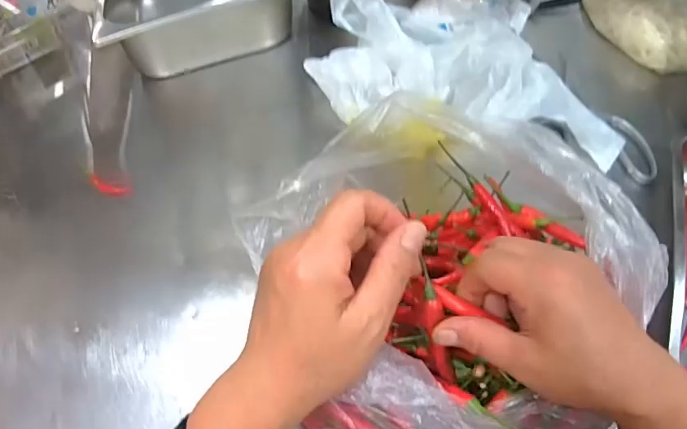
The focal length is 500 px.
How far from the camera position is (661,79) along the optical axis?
556 millimetres

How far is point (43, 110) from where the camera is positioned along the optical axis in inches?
22.89

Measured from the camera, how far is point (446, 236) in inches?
15.26

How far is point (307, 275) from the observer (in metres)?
0.23

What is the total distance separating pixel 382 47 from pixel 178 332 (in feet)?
1.09

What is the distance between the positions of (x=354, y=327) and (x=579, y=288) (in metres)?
0.11

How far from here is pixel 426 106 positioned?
32.5 cm

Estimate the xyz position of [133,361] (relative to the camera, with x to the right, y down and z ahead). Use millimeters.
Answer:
(-168, 119, 368)

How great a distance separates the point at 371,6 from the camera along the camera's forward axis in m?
0.52

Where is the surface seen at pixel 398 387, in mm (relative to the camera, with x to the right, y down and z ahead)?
(31, 93, 259)

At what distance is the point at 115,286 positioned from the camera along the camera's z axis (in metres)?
0.43

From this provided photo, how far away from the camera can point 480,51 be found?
18.22 inches

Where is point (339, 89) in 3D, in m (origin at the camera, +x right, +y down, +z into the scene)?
(-0.003, -0.128, 0.505)

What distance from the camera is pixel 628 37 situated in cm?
56.1
